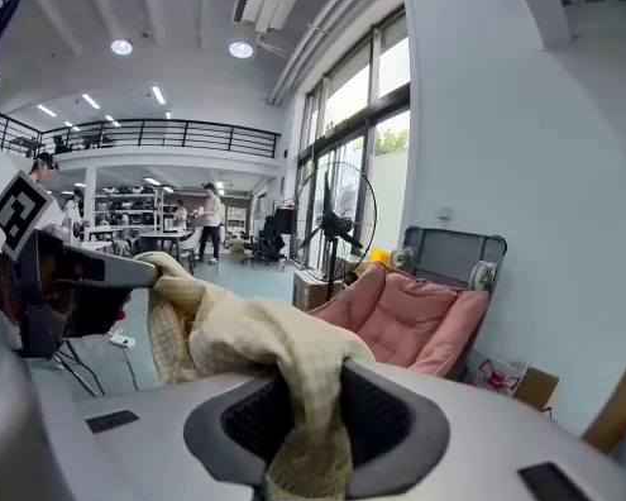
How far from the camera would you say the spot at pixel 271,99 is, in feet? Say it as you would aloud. Sixteen feet
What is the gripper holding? It is holding a pale yellow checked cloth.
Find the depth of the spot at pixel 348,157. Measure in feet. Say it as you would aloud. Ten feet
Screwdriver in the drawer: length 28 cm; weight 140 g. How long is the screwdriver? 28 cm
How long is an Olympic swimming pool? 50 metres
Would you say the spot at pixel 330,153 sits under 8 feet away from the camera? No
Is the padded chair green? No, it's pink.
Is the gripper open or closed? Closed on something.
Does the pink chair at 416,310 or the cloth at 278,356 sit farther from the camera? The pink chair
